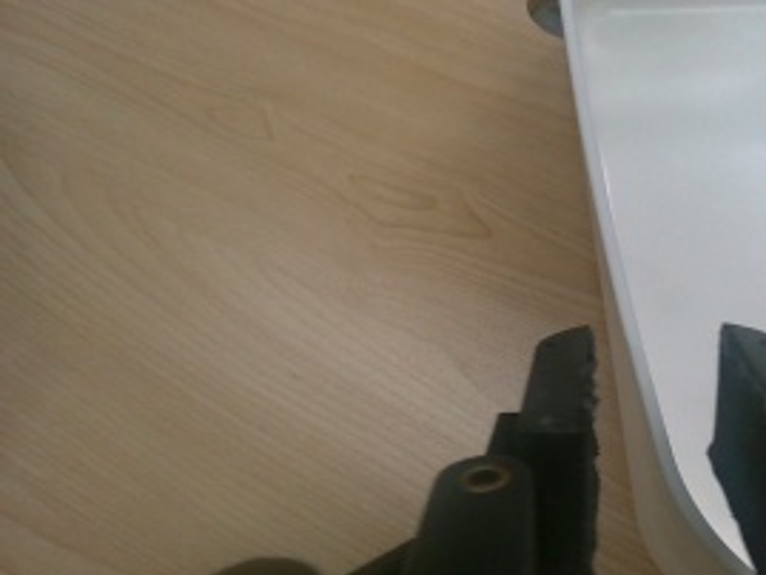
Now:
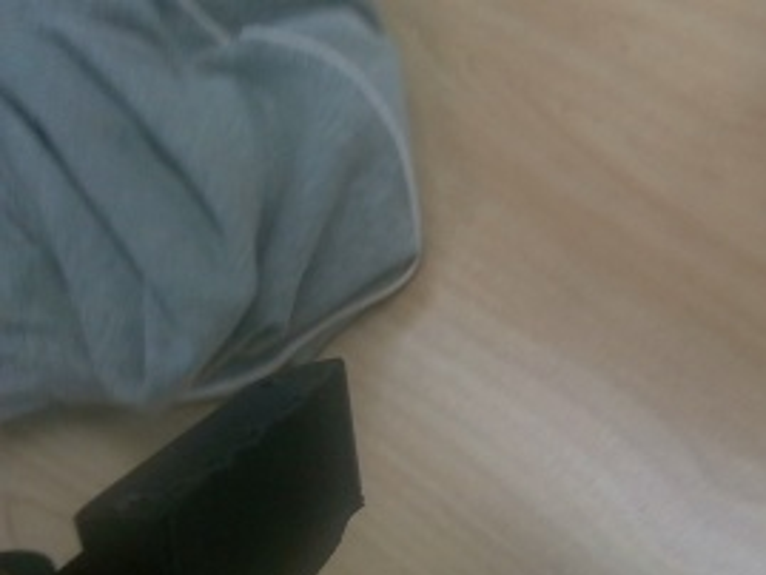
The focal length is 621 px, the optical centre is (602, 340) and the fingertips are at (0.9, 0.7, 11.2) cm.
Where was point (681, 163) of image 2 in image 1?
[321, 286]
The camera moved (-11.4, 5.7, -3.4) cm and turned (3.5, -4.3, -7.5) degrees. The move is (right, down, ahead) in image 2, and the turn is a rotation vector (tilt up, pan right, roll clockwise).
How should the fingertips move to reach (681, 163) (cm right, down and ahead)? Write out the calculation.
In image 1: (321, 286)
Lens distortion: small
With the camera's turn undone = (321, 286) rotated by (-3.5, 4.3, 7.5) degrees = (383, 293)
Disparity in x = 383 - 681 = -298 px
Pixels from centre = 383 - 602 = -219 px
Depth = (focal length × move right - pixels from centre × move ahead) / disparity = (621 × (-11.4) - (-219) × (-3.4)) / (-298) = (-7079.4 - 744.6) / (-298) = -7824 / (-298) = 26.3 cm
Right of the camera = (x - centre x) × depth / focal length = (681 - 602) × 26.3 / 621 = 3.3 cm
Down from the camera = (y - centre y) × depth / focal length = (163 - 340) × 26.3 / 621 = -7.5 cm
Offset = (right, down, depth) - fingertips = (3.3, -7.5, 26.3) - (0.9, 0.7, 11.2) = (2.4, -8.2, 15.1) cm
Between the fingers? no
